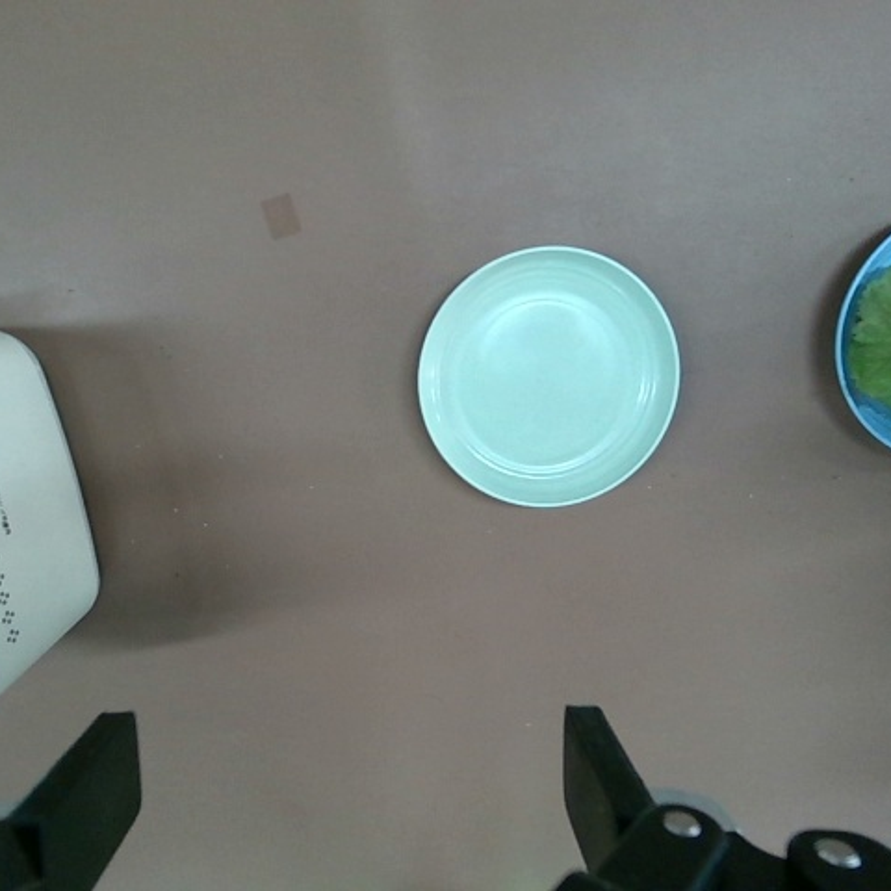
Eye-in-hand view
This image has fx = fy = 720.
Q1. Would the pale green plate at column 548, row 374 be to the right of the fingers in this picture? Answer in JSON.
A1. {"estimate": true}

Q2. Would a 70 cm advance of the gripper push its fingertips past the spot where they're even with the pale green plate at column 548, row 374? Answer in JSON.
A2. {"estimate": true}

